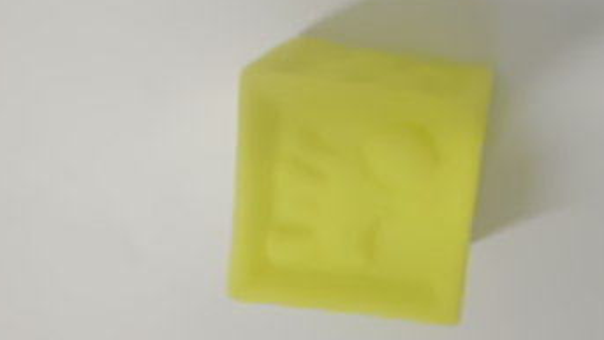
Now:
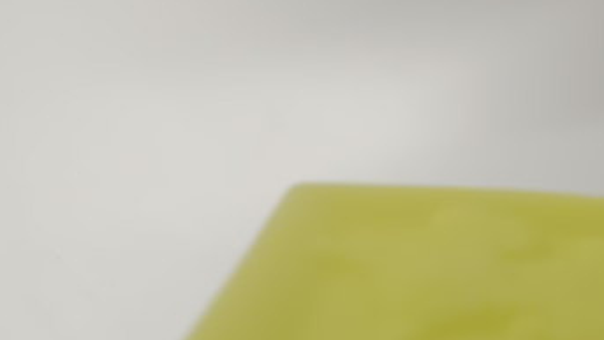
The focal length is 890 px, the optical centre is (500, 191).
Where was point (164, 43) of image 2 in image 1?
[51, 12]
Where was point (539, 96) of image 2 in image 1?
hidden
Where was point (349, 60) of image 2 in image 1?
[229, 43]
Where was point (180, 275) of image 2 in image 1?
[56, 240]
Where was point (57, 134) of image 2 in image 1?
out of view
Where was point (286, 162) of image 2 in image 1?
[164, 137]
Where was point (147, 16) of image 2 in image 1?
out of view
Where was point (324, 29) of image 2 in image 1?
[207, 11]
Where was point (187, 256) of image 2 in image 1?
[63, 221]
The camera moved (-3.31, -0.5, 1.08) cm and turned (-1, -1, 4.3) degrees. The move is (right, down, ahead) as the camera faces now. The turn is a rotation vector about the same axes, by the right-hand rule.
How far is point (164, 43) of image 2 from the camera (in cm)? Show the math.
Match in image 1: (51, 12)
Lens distortion: small
Corrected for the turn = (51, 12) rotated by (1, 1, -4.3) degrees = (56, 31)
Shift in x = 56 - 164 = -108 px
Pixels from centre = 56 - 500 = -444 px
Depth = (focal length * move right - pixels from centre * move ahead) / shift = (890 * (-3.31) - (-444) * 1.08) / (-108) = (-2945.9 - (-479.52)) / (-108) = -2466.38 / (-108) = 22.8 cm
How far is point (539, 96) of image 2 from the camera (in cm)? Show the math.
Match in image 1: hidden, so can't triangulate
Depth ~ 23.8 cm
